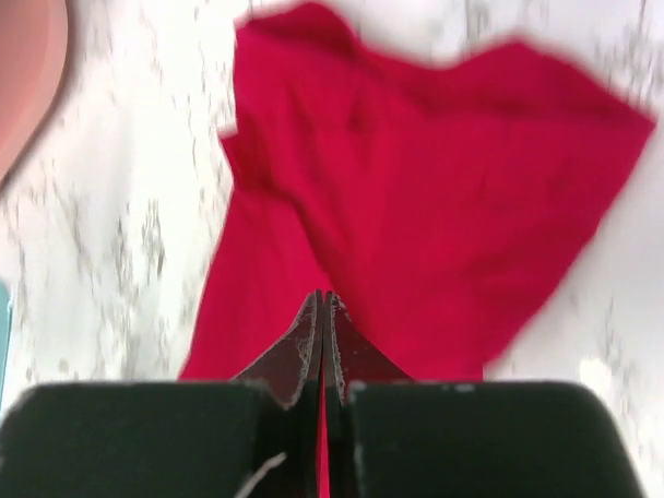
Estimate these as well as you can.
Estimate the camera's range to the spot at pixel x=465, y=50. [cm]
22.9 centimeters
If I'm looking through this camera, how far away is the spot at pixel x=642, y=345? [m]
0.194 meters
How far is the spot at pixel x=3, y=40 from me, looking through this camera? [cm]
38.9 centimeters
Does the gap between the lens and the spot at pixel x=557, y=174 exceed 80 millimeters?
yep
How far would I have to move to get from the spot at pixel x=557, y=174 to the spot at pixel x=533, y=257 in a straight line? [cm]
4.0 centimeters
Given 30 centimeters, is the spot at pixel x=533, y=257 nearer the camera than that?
yep
